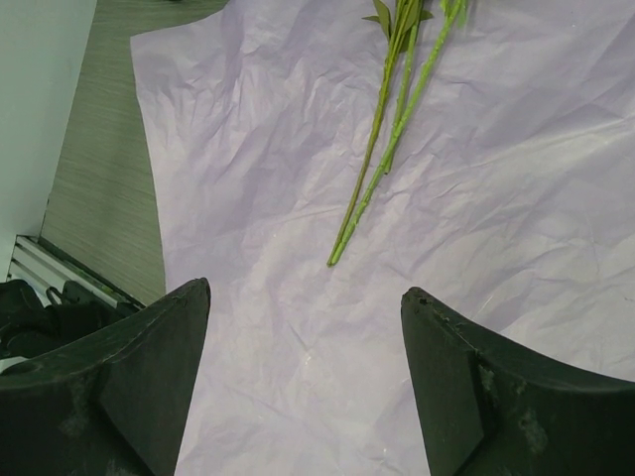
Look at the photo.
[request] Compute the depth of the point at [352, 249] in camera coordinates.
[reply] ~15.3 in.
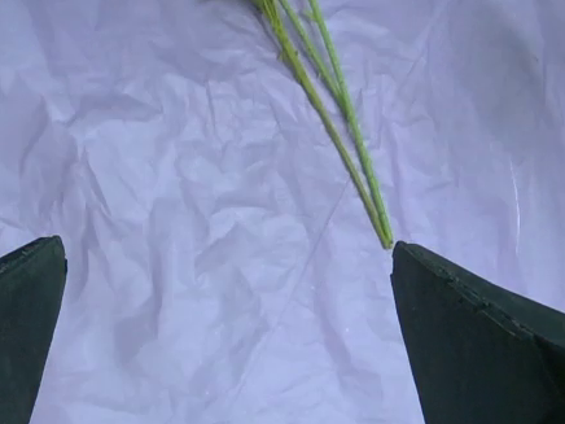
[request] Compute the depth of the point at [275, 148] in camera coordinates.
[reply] ~16.0 in.
